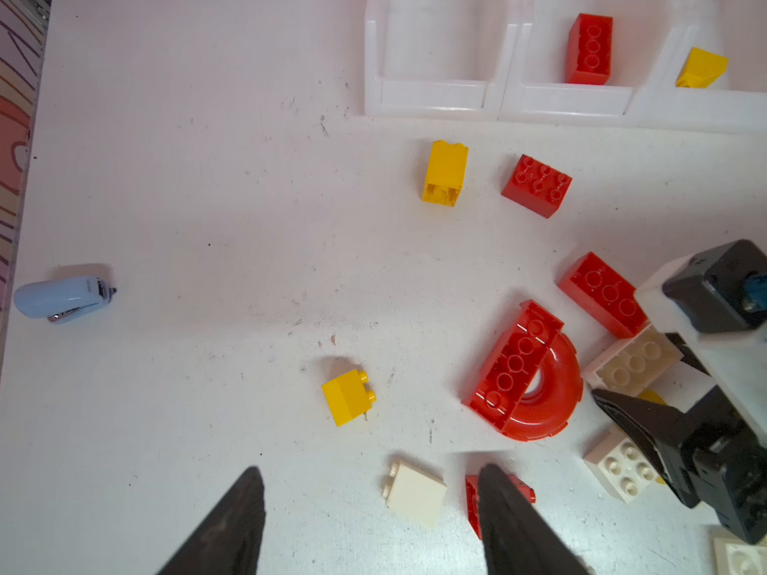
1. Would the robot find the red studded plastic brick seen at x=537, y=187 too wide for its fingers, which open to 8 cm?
no
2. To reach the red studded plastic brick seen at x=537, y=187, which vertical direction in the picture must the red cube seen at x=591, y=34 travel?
down
